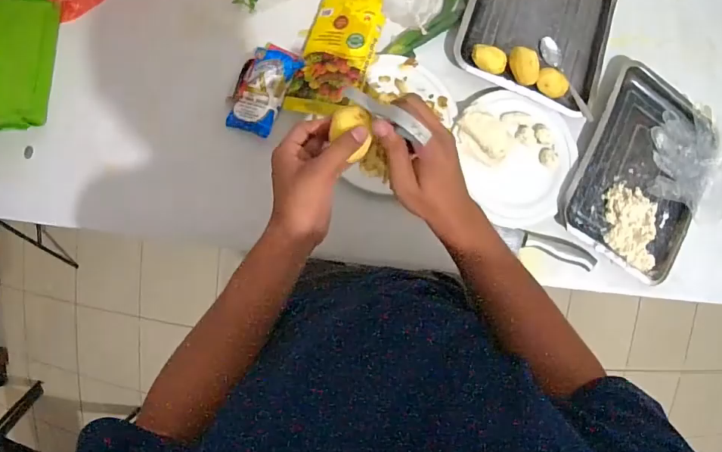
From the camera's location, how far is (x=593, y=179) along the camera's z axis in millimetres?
733

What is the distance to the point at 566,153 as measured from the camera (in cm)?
72.0

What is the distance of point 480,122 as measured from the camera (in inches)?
27.93

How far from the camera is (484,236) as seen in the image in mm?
460

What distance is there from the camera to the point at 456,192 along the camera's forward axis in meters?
0.460

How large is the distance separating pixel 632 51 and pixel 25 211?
1.231 m

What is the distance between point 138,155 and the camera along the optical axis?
2.492 ft

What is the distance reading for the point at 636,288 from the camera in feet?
2.285

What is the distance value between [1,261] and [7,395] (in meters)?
0.599

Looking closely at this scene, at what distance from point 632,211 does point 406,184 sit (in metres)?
0.508

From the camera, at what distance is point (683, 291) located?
69.8cm

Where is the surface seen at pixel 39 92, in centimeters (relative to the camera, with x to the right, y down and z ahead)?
(-60.7, -26.3, 70.5)

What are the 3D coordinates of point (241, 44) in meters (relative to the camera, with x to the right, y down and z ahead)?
(-0.207, -0.319, 0.752)

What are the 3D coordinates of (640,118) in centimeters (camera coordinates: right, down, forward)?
(51.4, -20.1, 72.6)

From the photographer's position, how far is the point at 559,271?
28.24 inches

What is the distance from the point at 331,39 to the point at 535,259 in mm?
485

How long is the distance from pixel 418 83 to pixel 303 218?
1.315 ft

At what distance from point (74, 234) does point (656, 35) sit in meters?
1.823
